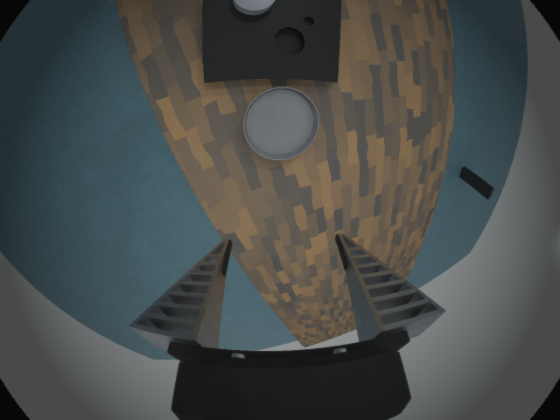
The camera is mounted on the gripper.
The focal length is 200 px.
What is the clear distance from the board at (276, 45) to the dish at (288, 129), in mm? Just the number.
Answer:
11
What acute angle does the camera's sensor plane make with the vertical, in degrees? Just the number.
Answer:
51
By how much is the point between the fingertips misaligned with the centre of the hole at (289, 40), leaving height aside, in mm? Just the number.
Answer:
149
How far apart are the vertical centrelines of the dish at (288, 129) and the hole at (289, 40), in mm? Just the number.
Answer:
114
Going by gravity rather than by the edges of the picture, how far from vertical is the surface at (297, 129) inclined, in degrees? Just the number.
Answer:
90
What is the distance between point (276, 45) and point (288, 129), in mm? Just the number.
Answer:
120
